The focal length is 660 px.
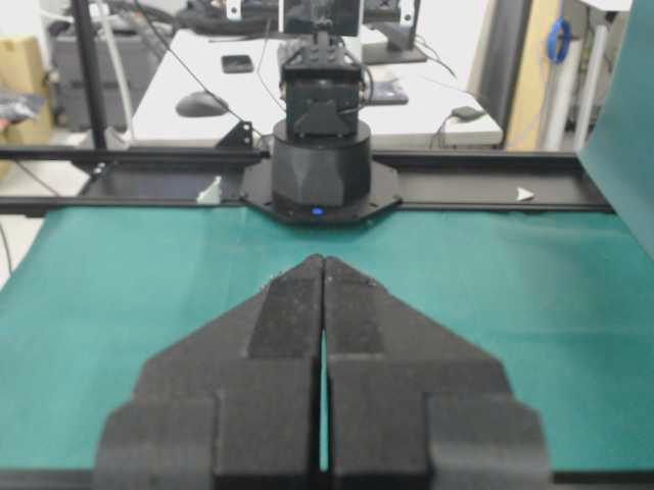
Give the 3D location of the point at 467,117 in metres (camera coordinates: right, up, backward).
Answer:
(0.250, 0.237, -1.150)

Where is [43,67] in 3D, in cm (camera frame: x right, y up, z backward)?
(-135.8, 90.9, -322.3)

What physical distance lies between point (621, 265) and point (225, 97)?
0.769 metres

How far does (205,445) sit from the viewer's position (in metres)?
0.079

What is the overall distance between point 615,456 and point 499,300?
20.5 centimetres

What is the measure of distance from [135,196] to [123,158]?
0.371 feet

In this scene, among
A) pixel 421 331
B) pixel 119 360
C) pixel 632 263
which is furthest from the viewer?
pixel 632 263

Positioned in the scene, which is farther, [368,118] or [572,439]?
[368,118]

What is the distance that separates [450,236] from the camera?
76.7 centimetres

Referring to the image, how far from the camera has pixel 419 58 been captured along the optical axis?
1.480 metres

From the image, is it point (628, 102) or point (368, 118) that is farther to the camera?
point (368, 118)

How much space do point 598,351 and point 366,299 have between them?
1.747 ft

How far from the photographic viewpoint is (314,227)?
2.564 feet

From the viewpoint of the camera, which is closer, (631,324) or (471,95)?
(631,324)

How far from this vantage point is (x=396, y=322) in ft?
0.359

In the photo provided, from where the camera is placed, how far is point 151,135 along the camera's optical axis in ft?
3.432

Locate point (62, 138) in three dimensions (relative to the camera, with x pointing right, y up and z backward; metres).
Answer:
(-1.252, 0.561, -3.196)

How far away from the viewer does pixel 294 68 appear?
0.706 metres

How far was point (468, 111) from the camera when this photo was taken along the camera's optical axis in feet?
3.831

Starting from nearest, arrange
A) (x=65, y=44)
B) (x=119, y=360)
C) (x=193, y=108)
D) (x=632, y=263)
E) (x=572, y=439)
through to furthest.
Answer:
(x=572, y=439) < (x=119, y=360) < (x=632, y=263) < (x=193, y=108) < (x=65, y=44)

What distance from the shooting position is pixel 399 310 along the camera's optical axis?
0.379 feet

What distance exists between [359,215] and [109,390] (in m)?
0.356

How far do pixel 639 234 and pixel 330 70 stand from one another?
1.261ft
